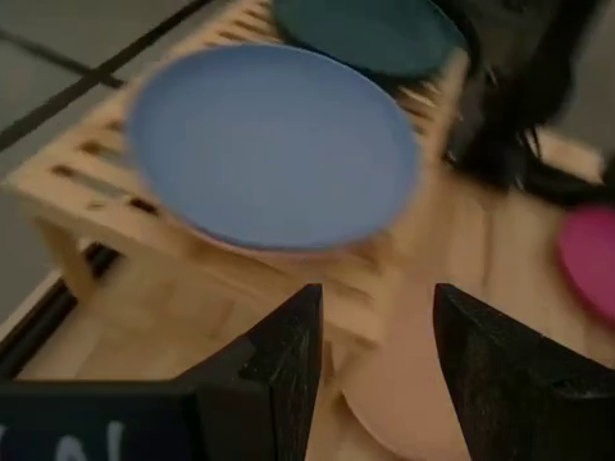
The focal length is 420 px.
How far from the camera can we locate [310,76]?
1.105ft

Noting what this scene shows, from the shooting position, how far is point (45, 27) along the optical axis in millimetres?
1890

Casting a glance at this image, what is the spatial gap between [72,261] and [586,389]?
14.99 inches

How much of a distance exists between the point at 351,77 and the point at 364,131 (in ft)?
0.170

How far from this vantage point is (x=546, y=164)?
60.3 centimetres

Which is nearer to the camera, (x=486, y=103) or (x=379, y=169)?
(x=379, y=169)

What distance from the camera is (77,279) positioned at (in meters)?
0.379

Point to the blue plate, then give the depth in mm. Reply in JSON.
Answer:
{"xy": [274, 145], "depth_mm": 301}

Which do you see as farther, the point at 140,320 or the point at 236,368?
the point at 140,320

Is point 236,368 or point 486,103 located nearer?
point 236,368

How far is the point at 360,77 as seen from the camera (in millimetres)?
337

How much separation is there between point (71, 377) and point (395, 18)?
45.8 cm

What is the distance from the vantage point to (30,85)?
5.434 ft

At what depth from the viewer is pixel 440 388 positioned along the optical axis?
15.73 inches

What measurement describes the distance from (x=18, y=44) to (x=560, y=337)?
7.079 feet

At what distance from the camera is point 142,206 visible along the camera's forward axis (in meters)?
0.279

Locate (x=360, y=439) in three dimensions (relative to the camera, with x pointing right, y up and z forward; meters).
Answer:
(0.048, -0.188, 0.365)

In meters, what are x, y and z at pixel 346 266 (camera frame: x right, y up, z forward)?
(0.026, -0.024, 0.270)
